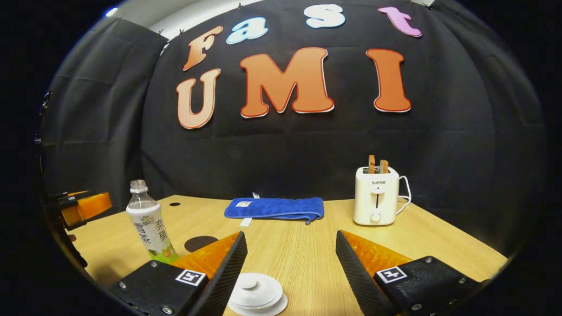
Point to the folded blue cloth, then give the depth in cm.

275,209, 55.3 cm

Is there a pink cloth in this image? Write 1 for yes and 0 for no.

0

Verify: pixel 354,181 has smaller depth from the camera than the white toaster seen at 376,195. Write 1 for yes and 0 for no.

0

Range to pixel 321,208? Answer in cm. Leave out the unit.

55.8

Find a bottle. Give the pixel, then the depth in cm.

148,224, 18.2 cm

